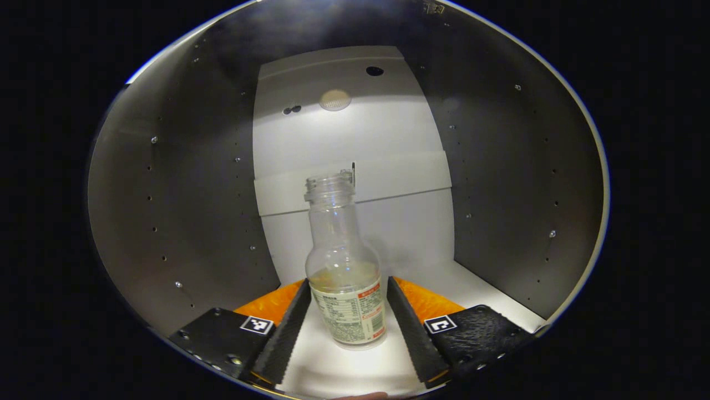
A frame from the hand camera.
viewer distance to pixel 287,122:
280 mm
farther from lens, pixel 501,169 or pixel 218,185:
pixel 218,185
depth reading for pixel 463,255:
248 mm
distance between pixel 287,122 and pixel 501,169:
343 mm
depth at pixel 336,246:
126 mm
